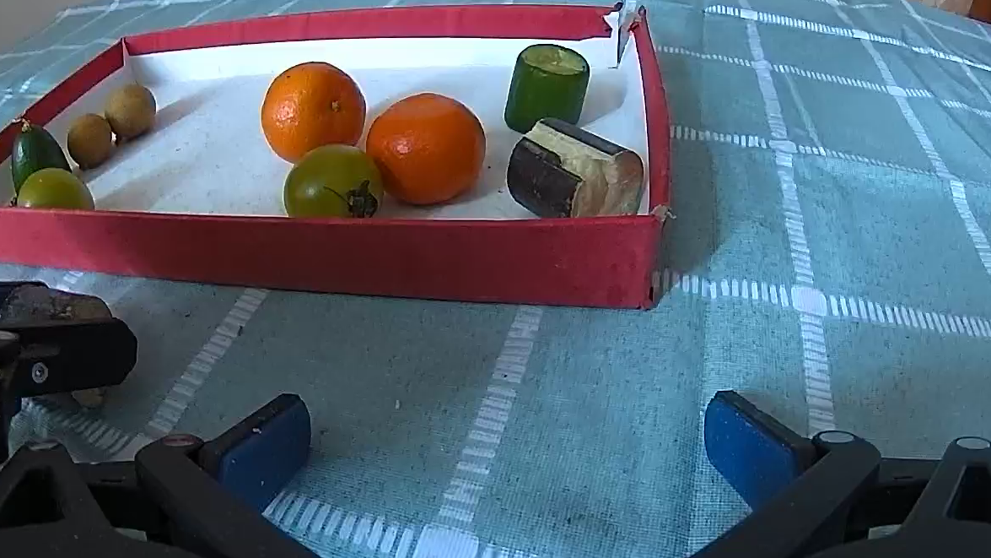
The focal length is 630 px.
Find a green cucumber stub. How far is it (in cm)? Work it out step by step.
Pixel: (549, 82)
Edges: (510, 82), (583, 98)
Size in pixels = sqrt((583 - 510)^2 + (98 - 82)^2) = 75 px
Real size: about 3.2 cm
Distance from the camera = focal length * real size / size in pixels = 630 * 3.2 / 75 = 26.9 cm
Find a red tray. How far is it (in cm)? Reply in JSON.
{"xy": [418, 253], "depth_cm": 18.0}
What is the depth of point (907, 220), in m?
0.224
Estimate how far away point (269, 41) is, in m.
0.336
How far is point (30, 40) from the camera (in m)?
0.517
